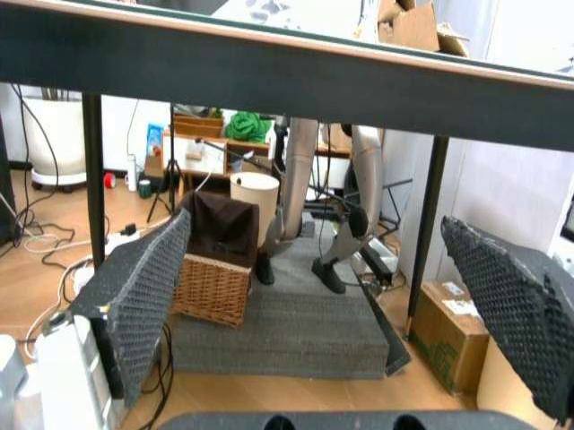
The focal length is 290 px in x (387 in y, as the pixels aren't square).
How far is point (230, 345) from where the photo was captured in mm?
980

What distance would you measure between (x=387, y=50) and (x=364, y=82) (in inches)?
1.00

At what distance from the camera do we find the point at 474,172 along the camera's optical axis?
117.9 centimetres

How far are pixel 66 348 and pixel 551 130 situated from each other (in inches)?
14.28

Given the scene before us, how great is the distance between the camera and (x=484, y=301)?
0.324ft

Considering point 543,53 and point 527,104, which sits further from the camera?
point 543,53

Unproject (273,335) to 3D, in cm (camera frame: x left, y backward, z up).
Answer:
(3.7, -100.9, -31.3)

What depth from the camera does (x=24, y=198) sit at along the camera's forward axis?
1962 mm

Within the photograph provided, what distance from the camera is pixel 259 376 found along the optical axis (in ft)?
3.315

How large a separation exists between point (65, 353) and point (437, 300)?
125.7 centimetres

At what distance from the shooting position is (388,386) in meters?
1.031

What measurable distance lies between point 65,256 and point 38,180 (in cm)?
90.6

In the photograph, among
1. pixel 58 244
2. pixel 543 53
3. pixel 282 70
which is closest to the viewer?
pixel 282 70

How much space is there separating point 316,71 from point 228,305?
2.823ft

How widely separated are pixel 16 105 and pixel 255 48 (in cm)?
294.4

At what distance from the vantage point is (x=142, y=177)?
233.2 cm

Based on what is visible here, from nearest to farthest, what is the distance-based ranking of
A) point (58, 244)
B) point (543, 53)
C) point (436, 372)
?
1. point (543, 53)
2. point (436, 372)
3. point (58, 244)

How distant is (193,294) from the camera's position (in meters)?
0.998

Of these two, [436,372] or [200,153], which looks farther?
[200,153]

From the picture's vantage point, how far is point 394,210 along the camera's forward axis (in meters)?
2.111

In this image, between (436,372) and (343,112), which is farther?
(436,372)

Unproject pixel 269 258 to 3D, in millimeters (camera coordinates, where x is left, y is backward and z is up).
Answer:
(68, -1311, -147)

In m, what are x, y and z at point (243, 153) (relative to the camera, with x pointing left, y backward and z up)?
(0.325, -2.310, 0.363)
